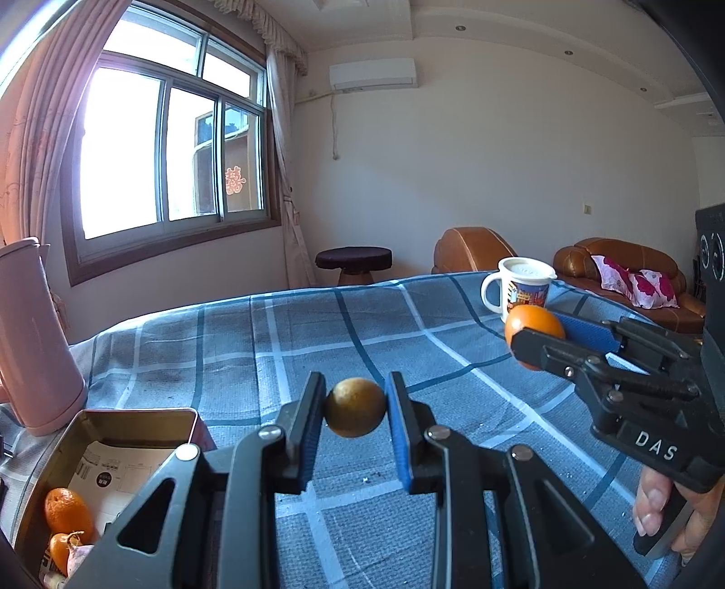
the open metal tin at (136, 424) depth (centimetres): 17
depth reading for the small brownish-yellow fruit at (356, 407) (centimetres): 10
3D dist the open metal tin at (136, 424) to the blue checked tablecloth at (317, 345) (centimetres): 24
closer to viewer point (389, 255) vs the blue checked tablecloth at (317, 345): blue checked tablecloth at (317, 345)
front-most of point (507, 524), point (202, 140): point (507, 524)
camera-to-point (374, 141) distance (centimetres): 214
